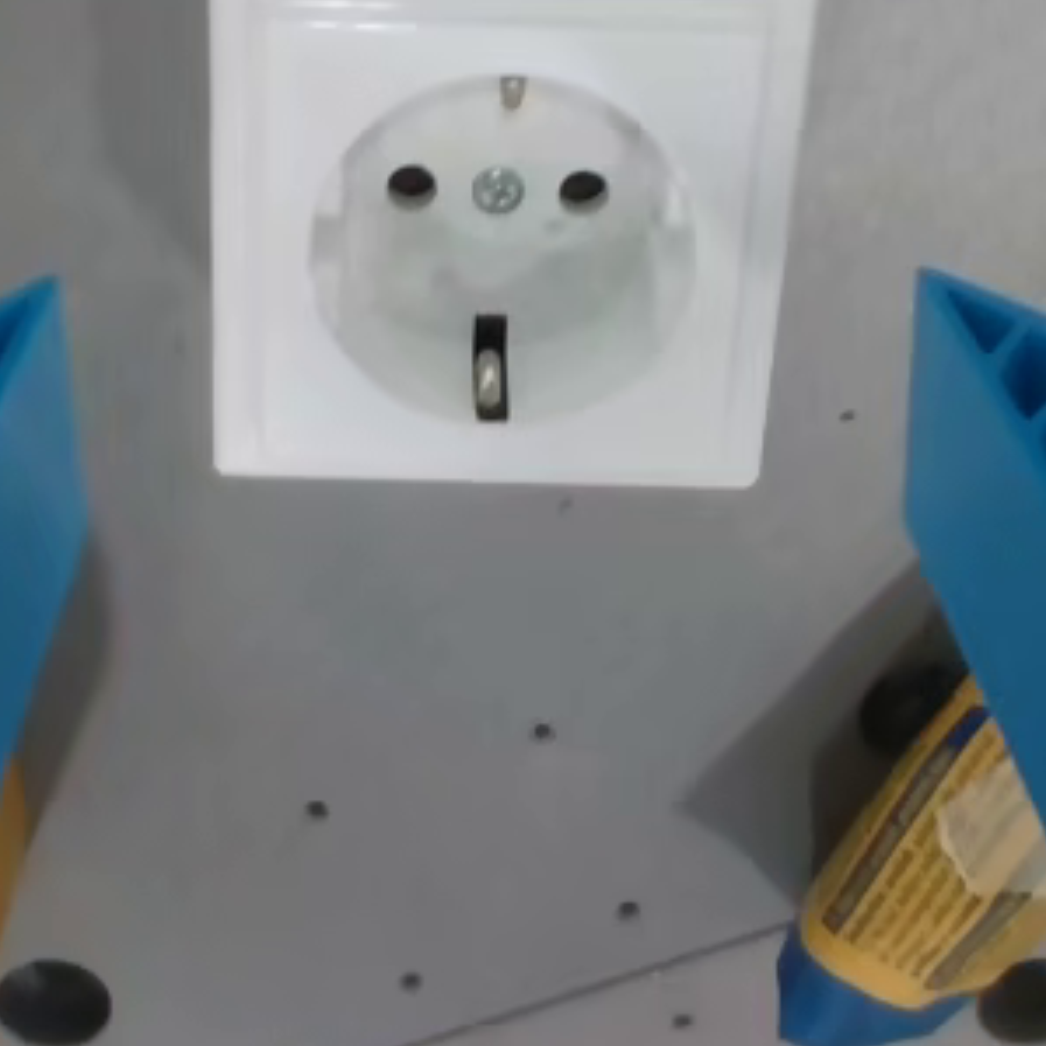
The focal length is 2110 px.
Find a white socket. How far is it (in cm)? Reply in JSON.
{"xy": [509, 61], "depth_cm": 21.0}
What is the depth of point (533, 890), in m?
0.32
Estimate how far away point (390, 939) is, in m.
0.33
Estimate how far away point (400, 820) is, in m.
0.32
